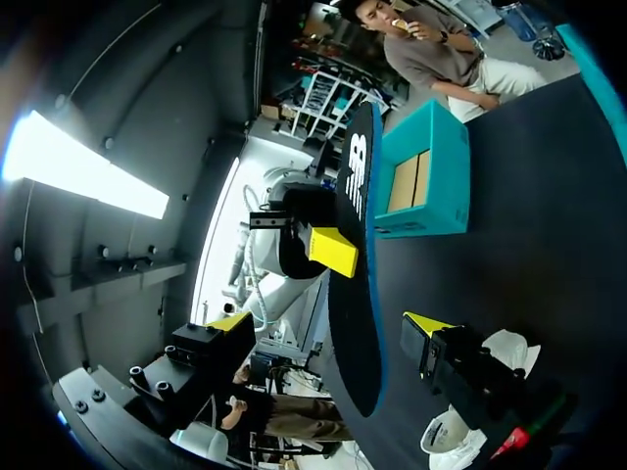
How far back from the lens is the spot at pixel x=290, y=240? 23.2 cm.
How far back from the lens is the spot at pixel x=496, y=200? 30.6 cm.
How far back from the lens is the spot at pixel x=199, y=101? 263.3 cm.
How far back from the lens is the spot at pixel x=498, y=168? 30.6 cm.
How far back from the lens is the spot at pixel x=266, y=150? 452.7 cm.
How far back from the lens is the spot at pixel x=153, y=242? 292.0 cm.
